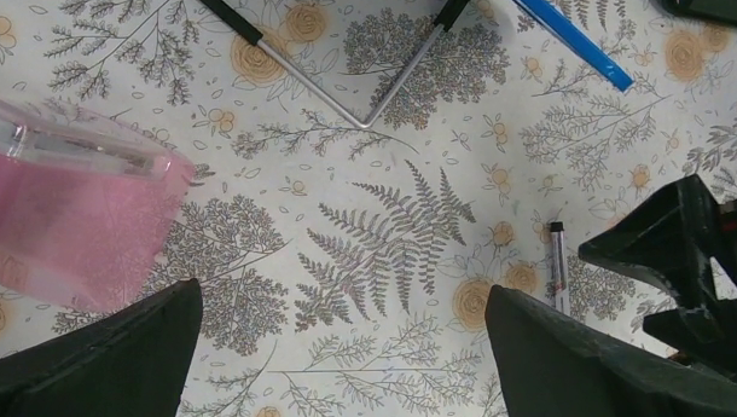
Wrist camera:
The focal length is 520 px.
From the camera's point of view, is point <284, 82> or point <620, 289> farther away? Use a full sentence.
Of the pair point <620, 289> and point <284, 82>, the one farther out is point <620, 289>.
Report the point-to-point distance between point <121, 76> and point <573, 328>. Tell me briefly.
The Euclidean distance from point <121, 76> to point <573, 328> measures 12.6 inches.
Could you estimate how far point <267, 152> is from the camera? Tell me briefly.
In camera coordinates, point <267, 152> has a depth of 13.9 inches.
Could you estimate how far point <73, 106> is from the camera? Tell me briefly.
Along the camera's viewing axis, point <73, 106> is 12.6 inches out.
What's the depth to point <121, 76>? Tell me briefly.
The distance from the camera to point <121, 76> is 13.0 inches.
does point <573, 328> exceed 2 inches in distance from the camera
Yep
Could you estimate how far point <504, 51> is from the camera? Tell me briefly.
The picture puts point <504, 51> at a depth of 16.3 inches.
